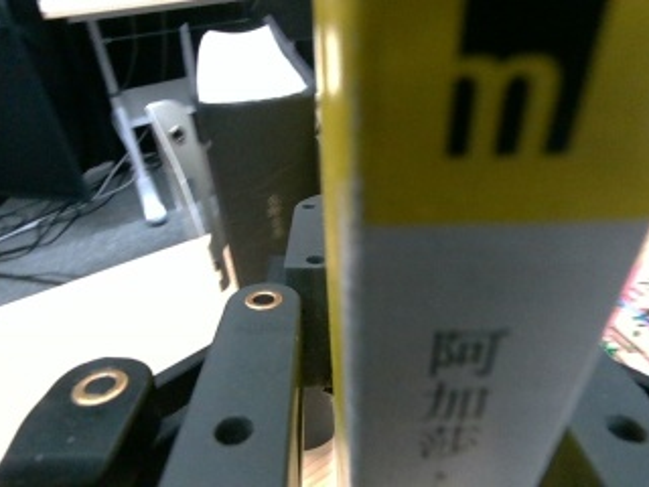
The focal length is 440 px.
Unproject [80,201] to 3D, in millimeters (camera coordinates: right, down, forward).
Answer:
(-881, -150, 1616)

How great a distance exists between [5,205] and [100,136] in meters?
0.459

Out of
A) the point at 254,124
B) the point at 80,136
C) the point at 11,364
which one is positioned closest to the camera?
the point at 254,124

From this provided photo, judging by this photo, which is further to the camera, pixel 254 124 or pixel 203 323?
pixel 203 323

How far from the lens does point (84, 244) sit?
5.180ft

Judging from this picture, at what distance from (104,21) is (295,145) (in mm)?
1775

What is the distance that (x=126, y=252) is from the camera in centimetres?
153.3

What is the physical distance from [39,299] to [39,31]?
132.3cm

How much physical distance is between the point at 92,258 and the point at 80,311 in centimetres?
127.5

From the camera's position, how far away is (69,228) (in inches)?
65.66

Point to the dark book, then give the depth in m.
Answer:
[250,153], 0.145 m

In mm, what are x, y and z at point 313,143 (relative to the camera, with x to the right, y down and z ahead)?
(-4, -35, 153)

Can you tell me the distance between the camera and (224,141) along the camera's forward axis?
142mm

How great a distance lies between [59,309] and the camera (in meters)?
0.381

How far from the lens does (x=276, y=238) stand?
0.541 ft

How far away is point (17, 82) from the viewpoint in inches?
52.53

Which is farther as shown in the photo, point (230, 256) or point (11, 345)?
point (11, 345)

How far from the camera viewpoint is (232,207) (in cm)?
15.5
